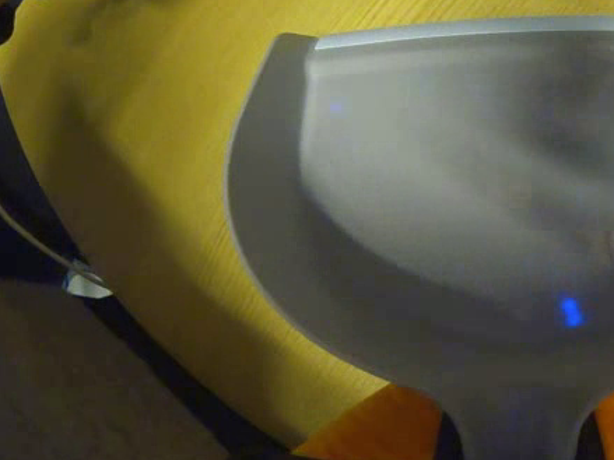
Question: Which sits closer to the camera, point 178,291 or point 409,374, in this frame? Reply in plain English.
Answer: Point 409,374 is closest.

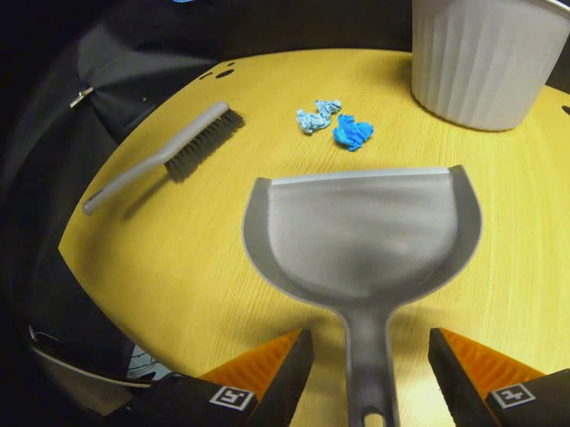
Question: Which sits closer to the camera, point 168,117 or point 163,316, in this frame? Reply in plain English.
Answer: Point 163,316 is closest.

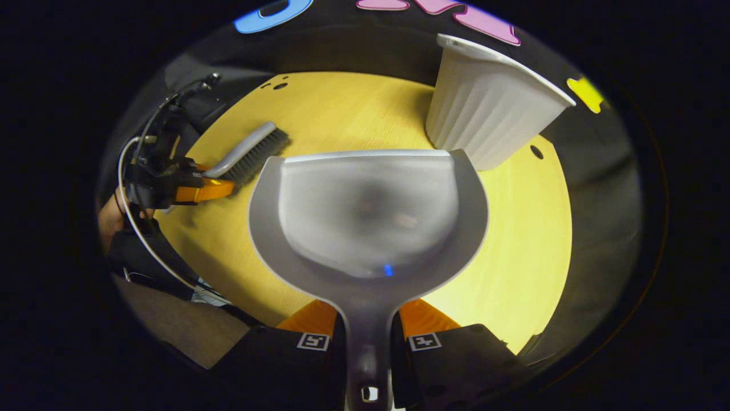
Question: Which sits closer to the camera, point 255,275 or point 364,216, in this frame? Reply in plain English.
Answer: Point 364,216 is closest.

